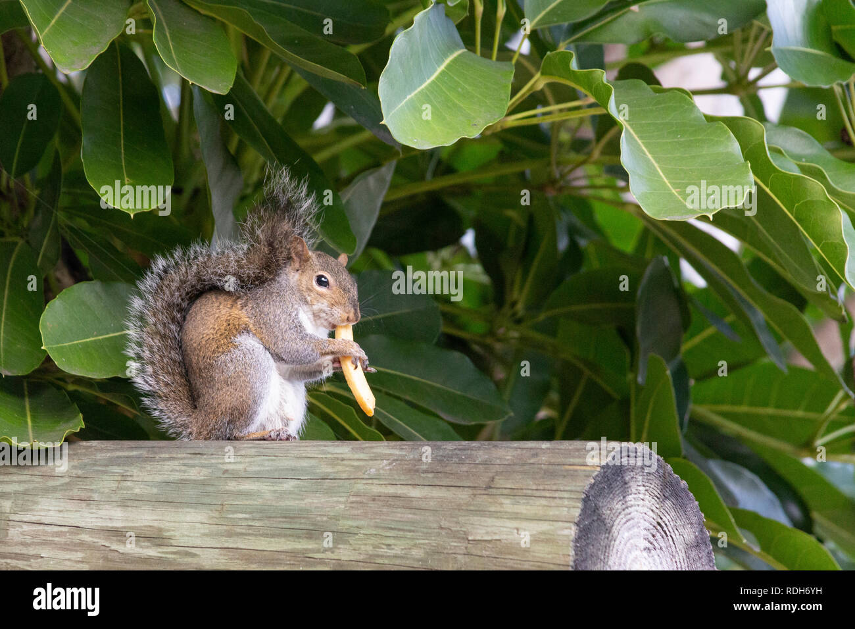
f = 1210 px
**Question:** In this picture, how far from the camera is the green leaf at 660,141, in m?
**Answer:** 1.018 m

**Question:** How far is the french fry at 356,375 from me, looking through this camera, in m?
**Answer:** 1.082 m

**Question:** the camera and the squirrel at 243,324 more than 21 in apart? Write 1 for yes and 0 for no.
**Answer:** 1

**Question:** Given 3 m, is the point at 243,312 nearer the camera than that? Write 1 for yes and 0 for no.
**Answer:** 1

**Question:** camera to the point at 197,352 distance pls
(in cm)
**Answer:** 109.6 cm

